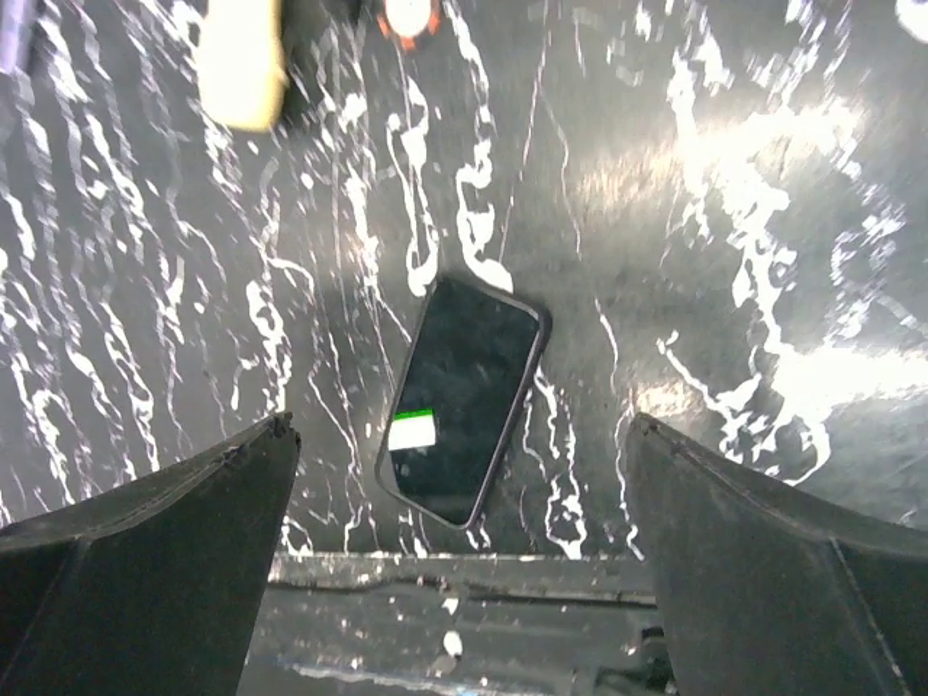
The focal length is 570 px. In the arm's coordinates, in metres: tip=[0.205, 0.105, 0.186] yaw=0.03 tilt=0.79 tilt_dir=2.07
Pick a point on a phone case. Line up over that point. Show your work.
Phone case: at (519, 303)
Spot straight below the gripper: (597, 339)
Gap right in the image ≈ -0.040 m
Gap up in the image ≈ 0.019 m
Image right, in the arm's axes = (cos(yaw), sin(yaw)) = (cos(0.03), sin(0.03)) = (1.000, 0.030)
Image up, in the arm's axes = (-sin(yaw), cos(yaw)) = (-0.030, 1.000)
Move = gap right · image right + gap up · image up = -0.040 · (1.000, 0.030) + 0.019 · (-0.030, 1.000) = (-0.041, 0.018) m
Goal = tip + move = (0.205, 0.105) + (-0.041, 0.018) = (0.164, 0.123) m
Length of the move = √((-0.041)² + 0.018²) = 0.045 m
Lined up to begin with (within 0.02 m)? 0.045 ≥ 0.02, so no
